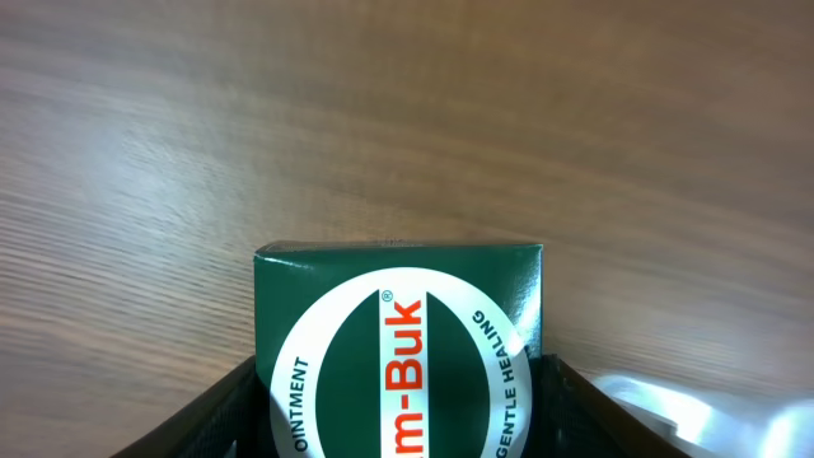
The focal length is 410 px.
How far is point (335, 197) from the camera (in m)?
0.20
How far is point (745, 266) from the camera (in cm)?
22.8
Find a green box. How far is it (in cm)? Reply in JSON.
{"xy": [400, 326], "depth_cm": 8.5}
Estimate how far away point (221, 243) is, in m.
0.19
